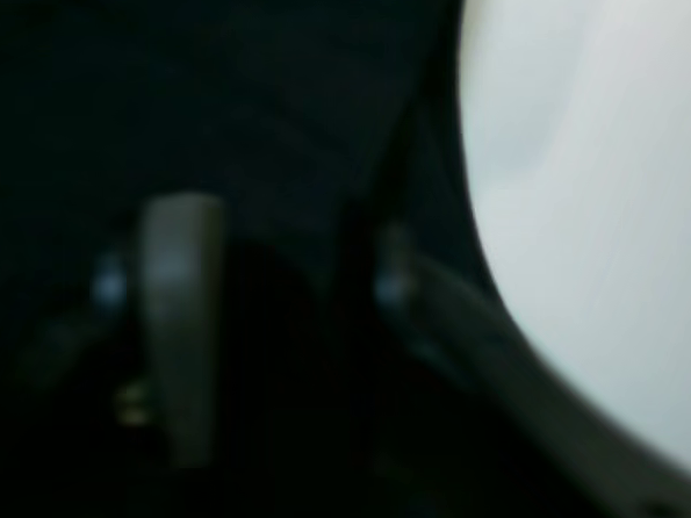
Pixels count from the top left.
I wonder if point (626, 268) is further away from the camera than point (259, 84).
A) No B) Yes

B)

Point (652, 257) closer than point (329, 36)?
A) Yes B) No

B)

Guess how far point (359, 115) is from the lens.
A) 0.06 metres B) 0.14 metres C) 0.09 metres D) 0.20 metres

B)

what depth is point (344, 19) at
A) 0.07 metres B) 0.03 metres C) 0.02 metres D) 0.14 metres

D)

Distance of point (117, 138) from the lens?
A) 0.22 metres B) 0.12 metres

B)

Find the real distance, not the image one, between point (259, 84) and point (329, 36). A rough figure will do.

0.02 metres

How far is point (359, 115) to point (626, 268)?
A) 0.05 metres B) 0.19 metres C) 0.10 metres D) 0.37 metres

C)

